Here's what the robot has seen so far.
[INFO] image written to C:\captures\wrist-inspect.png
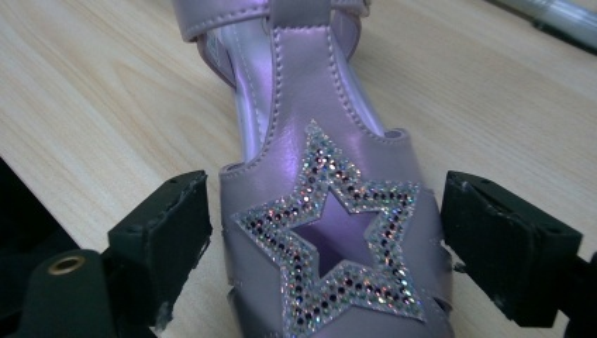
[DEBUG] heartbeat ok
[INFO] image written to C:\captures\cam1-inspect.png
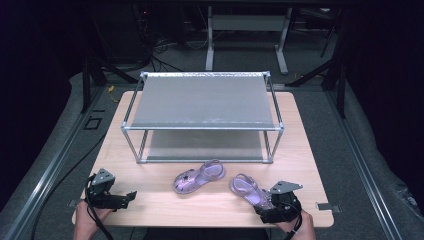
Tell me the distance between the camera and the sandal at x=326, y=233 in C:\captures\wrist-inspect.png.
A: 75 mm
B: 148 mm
A
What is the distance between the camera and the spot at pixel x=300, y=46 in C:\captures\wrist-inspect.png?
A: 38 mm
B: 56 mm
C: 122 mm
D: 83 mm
D
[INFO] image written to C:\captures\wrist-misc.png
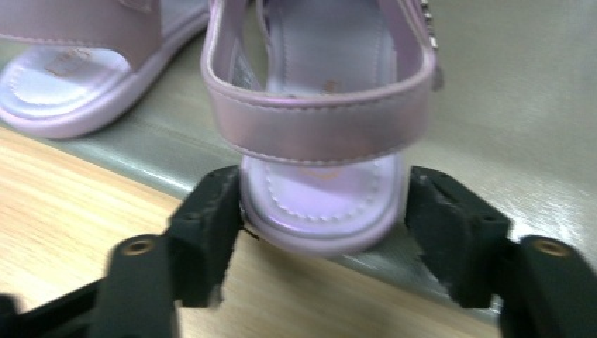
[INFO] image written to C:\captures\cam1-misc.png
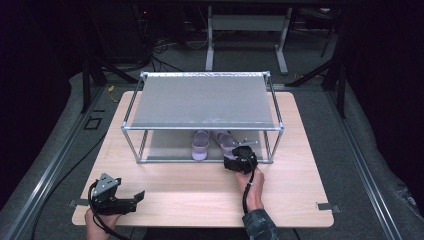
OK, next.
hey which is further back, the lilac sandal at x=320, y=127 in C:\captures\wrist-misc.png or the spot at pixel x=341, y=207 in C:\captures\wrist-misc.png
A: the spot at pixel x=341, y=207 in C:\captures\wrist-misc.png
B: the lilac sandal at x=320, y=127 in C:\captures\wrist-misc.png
A
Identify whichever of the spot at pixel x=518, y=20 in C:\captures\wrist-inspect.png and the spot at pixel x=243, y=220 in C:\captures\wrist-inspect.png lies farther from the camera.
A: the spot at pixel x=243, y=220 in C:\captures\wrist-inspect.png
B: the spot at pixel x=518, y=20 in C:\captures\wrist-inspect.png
B
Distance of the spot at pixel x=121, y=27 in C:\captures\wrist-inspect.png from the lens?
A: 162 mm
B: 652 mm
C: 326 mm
A
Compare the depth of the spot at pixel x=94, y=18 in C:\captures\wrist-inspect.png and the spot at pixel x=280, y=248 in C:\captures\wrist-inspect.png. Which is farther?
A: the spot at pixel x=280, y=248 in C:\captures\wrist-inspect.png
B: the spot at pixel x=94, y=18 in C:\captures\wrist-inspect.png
B
